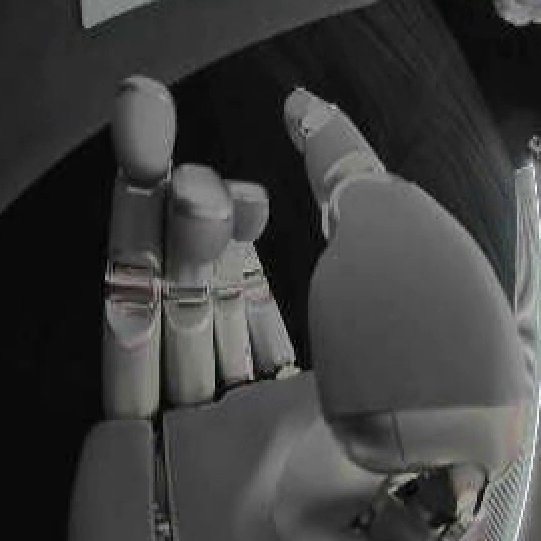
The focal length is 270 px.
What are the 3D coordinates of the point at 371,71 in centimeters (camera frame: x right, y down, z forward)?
(55.8, -88.9, 126.9)

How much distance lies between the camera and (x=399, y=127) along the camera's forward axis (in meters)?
1.316

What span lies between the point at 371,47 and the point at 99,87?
5.288ft

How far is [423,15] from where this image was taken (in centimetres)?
167.7

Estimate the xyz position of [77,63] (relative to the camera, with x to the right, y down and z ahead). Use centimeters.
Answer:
(-17.3, -13.4, 17.2)

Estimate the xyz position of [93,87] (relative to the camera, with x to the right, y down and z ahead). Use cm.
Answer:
(-18.1, -13.6, 21.1)

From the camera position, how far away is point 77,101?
20.7 cm

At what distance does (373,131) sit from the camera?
120.4cm

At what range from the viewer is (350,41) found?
1.226 m

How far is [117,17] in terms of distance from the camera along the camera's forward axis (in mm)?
168

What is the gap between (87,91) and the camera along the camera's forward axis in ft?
0.683

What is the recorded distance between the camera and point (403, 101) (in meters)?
1.366

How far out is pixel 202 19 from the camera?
0.250 metres
